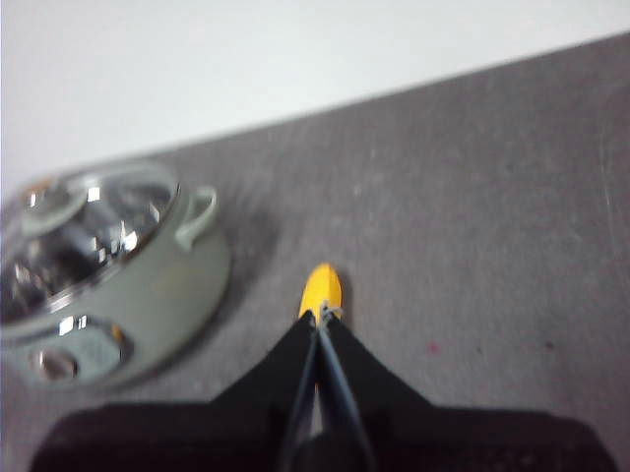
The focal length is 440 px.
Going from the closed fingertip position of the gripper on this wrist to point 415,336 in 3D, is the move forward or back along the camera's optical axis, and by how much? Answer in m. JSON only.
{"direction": "forward", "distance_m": 0.267}

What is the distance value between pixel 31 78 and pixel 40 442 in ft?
2.340

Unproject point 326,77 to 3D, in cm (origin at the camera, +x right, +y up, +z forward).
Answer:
(0.6, 27.3, 77.0)

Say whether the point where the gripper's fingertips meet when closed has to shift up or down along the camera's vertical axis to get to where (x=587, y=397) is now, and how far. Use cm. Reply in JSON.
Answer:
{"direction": "down", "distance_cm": 8.5}

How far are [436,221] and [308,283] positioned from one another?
0.156 metres

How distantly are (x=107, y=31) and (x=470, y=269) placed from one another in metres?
0.726

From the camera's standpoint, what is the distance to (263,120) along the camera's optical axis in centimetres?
83.4

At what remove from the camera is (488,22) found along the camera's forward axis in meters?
0.673

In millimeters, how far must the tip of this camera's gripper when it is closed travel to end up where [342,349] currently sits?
22

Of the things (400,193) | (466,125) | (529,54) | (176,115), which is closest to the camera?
(400,193)

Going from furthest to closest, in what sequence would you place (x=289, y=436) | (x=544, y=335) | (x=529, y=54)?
(x=529, y=54) → (x=544, y=335) → (x=289, y=436)

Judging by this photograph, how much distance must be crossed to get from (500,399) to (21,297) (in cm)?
47.9

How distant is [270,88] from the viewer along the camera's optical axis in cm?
79.9

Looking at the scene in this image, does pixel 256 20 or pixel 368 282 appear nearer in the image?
pixel 368 282

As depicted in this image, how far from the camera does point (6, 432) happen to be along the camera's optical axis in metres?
0.462

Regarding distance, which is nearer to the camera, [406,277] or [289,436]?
[289,436]

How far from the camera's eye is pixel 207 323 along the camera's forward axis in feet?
1.595

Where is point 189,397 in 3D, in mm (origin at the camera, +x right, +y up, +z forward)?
(-126, -154, 421)

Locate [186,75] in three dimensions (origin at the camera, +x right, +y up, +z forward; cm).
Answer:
(-24.6, 28.9, 80.5)

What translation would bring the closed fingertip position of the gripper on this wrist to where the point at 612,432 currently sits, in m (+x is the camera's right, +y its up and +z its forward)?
(0.190, -0.101, 0.169)

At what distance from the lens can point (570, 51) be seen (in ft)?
2.141

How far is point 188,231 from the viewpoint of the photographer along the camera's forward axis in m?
0.420

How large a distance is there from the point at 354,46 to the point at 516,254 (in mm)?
469

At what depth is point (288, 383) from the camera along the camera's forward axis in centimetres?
8.6

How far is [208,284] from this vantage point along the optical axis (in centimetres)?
45.6

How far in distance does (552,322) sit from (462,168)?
23.3cm

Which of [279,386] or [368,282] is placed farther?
[368,282]
